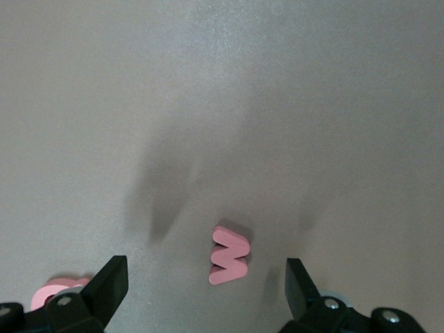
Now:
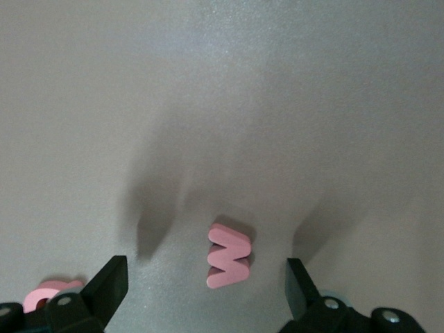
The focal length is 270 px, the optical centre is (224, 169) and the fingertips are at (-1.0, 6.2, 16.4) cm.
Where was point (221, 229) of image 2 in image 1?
[223, 230]
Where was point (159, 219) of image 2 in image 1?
[162, 219]
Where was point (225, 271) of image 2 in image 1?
[226, 269]
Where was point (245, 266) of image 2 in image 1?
[244, 264]
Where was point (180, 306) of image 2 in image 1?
[182, 302]
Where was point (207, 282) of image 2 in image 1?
[209, 279]
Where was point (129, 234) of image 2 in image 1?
[133, 232]
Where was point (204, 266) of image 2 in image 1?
[206, 264]
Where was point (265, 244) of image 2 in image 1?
[262, 245]
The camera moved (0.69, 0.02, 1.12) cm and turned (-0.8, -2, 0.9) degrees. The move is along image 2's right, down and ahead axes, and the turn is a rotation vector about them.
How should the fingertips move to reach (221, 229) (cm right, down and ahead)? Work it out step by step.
Same point in image 1: (223, 230)
Lens distortion: small
With the camera's turn undone = (223, 230) rotated by (0.8, 2, -0.9) degrees = (233, 226)
Shift in x = 233 - 221 = 12 px
Pixels from centre = 233 - 224 = 9 px
Depth = (focal length · move right - pixels from centre · move ahead) / shift = (270 · 0.69 - 9 · 1.12) / 12 = (186.3 - 10.08) / 12 = 176.22 / 12 = 14.7 cm
Right of the camera = (x - centre x) · depth / focal length = (221 - 224) · 14.7 / 270 = -0.2 cm
Down from the camera = (y - centre y) · depth / focal length = (229 - 169) · 14.7 / 270 = 3.3 cm
From the fingertips = (right, down, depth) - fingertips = (-0.2, 3.3, 14.7) - (-1.0, 6.2, 16.4) = (0.8, -2.9, -1.7) cm
Between the fingers? no
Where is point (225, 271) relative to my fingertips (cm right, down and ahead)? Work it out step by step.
Same point in image 1: (226, 269)
Lens distortion: small
With the camera's turn undone = (226, 269) rotated by (0.8, 2, -0.9) degrees = (237, 265)
Shift in x = 237 - 225 = 12 px
Pixels from centre = 237 - 224 = 13 px
Depth = (focal length · move right - pixels from centre · move ahead) / shift = (270 · 0.69 - 13 · 1.12) / 12 = (186.3 - 14.56) / 12 = 171.74 / 12 = 14.3 cm
Right of the camera = (x - centre x) · depth / focal length = (225 - 224) · 14.3 / 270 = 0.1 cm
Down from the camera = (y - centre y) · depth / focal length = (271 - 169) · 14.3 / 270 = 5.4 cm
From the fingertips = (right, down, depth) - fingertips = (0.1, 5.4, 14.3) - (-1.0, 6.2, 16.4) = (1.1, -0.8, -2.1) cm
Between the fingers? yes
